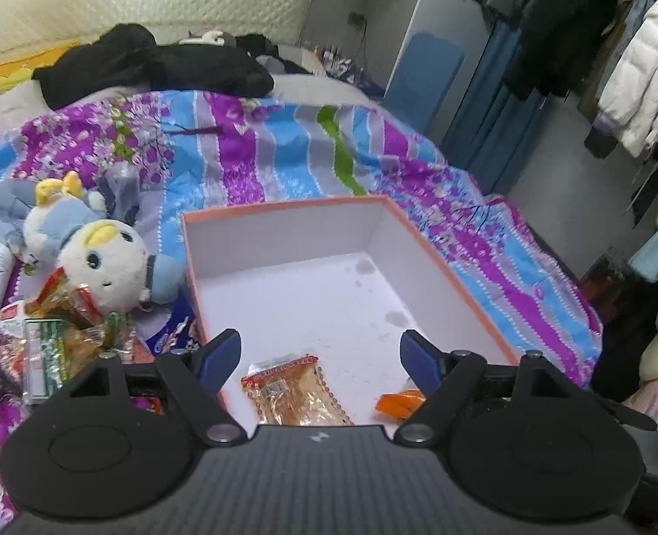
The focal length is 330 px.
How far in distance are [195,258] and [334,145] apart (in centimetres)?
43.4

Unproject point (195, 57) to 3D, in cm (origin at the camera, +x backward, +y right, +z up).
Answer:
(-71.1, -36.4, 57.3)

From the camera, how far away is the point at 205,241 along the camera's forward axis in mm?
404

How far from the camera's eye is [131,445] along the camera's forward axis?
0.05m

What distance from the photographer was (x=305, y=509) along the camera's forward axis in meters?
0.04

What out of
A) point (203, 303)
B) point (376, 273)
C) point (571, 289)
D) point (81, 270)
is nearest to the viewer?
point (81, 270)

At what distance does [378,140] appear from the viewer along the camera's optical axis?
30.56 inches

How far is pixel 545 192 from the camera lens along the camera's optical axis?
6.198 ft

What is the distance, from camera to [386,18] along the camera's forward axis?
1.52 m

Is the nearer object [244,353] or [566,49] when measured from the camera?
[244,353]

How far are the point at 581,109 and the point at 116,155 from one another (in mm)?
1622

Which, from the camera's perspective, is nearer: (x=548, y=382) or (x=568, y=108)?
(x=548, y=382)

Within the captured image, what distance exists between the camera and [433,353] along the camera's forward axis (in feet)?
0.38

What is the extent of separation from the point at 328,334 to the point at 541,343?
41.1 centimetres

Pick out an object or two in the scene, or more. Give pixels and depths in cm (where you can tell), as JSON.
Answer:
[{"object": "orange snack bag", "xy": [398, 402], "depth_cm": 34.2}, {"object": "clear bread packet", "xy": [293, 396]}]

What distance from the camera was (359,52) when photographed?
180.3cm

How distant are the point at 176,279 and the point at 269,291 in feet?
0.46

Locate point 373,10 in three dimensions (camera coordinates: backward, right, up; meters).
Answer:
(-1.581, 0.290, 1.603)
